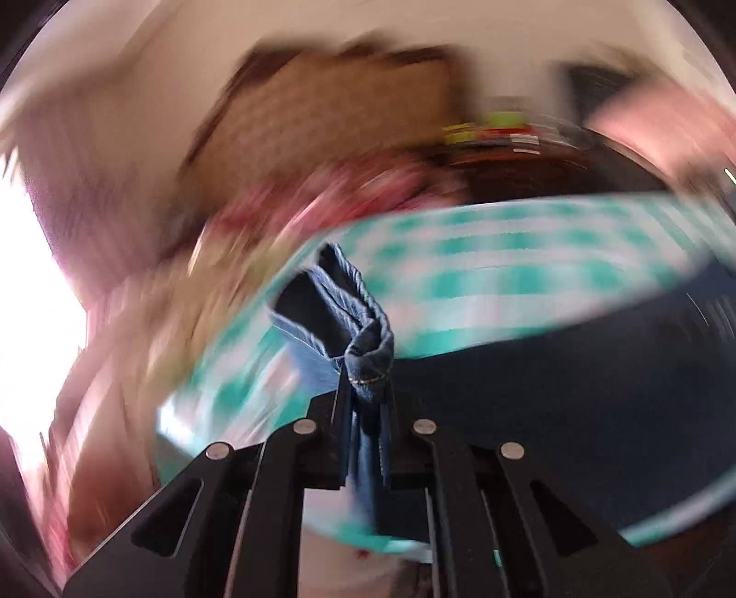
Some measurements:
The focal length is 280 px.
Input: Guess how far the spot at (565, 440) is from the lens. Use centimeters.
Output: About 16 cm from the camera.
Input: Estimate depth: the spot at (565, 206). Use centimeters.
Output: 44 cm or so.
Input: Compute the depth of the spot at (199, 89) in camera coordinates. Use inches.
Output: Approximately 51 in.
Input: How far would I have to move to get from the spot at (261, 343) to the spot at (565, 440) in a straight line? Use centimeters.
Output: The distance is about 39 cm.
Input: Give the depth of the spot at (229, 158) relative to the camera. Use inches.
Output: 65 in from the camera.
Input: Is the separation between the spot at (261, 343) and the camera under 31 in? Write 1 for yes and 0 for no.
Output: 1
